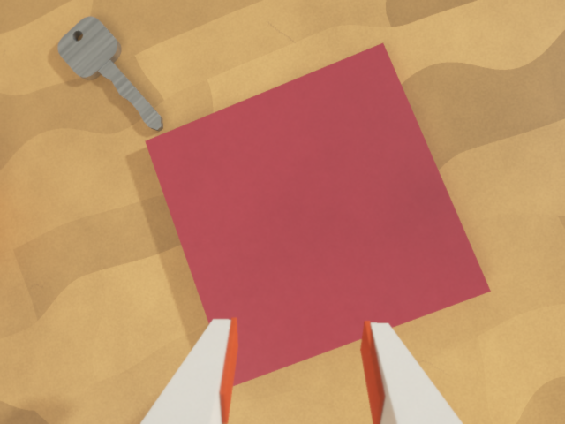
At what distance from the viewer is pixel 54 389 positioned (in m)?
0.164

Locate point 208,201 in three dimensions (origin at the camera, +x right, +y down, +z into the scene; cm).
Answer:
(-2.5, -0.3, 15.8)

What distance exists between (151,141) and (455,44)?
0.110m

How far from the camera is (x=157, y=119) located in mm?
166

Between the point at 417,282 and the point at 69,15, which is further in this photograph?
the point at 69,15

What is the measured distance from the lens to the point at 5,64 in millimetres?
178

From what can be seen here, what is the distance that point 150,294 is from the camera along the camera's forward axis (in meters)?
0.163

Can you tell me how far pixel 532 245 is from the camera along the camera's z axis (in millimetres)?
151

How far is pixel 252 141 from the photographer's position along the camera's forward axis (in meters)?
0.158

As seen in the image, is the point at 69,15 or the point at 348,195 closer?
the point at 348,195

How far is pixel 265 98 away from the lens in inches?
6.27

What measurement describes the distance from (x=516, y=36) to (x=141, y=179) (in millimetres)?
139

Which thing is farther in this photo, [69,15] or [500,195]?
[69,15]

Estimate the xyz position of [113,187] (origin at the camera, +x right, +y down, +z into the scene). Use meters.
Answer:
(-0.061, -0.009, 0.168)

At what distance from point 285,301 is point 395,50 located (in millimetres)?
94

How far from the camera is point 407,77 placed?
160mm

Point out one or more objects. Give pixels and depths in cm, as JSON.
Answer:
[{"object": "tile", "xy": [314, 214], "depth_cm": 15.4}, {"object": "key", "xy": [101, 62], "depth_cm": 17.0}]

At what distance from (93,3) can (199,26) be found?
43 millimetres
